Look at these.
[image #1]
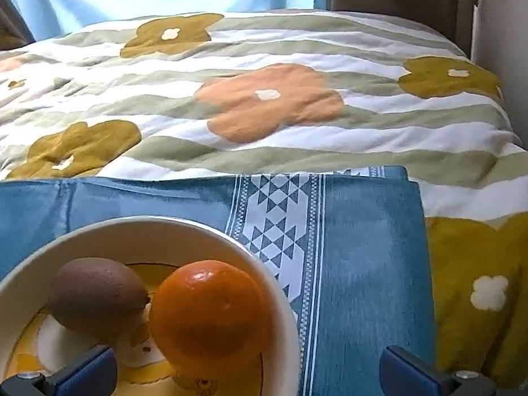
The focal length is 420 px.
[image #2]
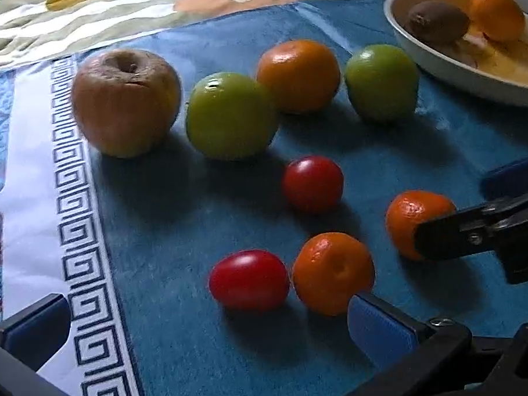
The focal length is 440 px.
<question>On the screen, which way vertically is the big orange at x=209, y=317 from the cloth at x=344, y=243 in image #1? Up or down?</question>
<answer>Down</answer>
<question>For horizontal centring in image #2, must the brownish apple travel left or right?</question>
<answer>Right</answer>
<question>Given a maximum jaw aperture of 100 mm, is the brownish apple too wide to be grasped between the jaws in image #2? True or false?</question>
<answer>False</answer>
